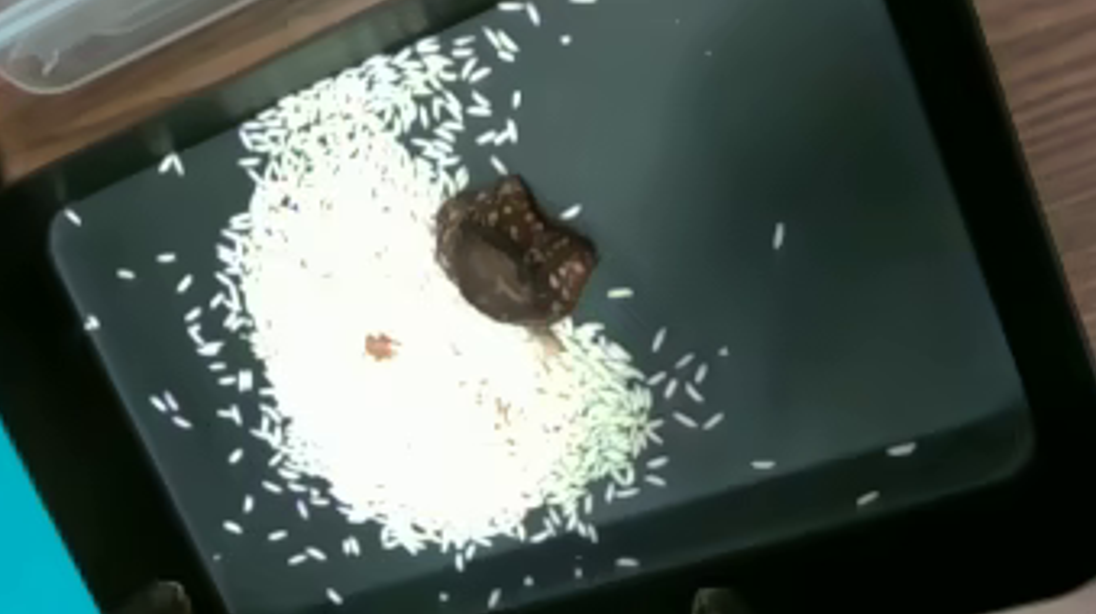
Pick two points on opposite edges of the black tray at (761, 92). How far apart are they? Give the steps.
True size ~ 27.2 cm
Edges: (51, 503), (1023, 171)
Size in the image = sqrt((1023 - 51)**2 + (503 - 171)**2) = 1027 px
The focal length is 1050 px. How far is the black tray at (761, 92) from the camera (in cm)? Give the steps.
Distance = focal length * true size / size in the image = 1050 * 27.2 / 1027 = 27.8 cm
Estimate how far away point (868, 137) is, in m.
0.262
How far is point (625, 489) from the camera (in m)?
0.300
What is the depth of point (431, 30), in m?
0.277
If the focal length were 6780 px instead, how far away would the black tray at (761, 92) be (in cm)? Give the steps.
Distance = focal length * true size / size in the image = 6780 * 27.2 / 1027 = 179.6 cm
